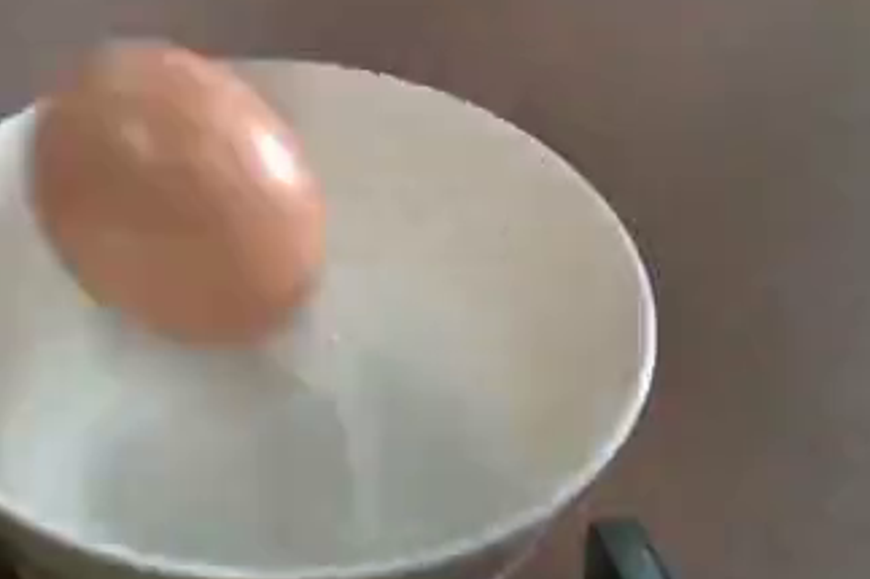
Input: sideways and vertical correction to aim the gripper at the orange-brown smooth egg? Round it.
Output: 2 cm to the left and 5 cm up
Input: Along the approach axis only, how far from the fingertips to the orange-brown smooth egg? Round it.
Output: 2 cm
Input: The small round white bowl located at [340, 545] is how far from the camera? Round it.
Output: 17 cm
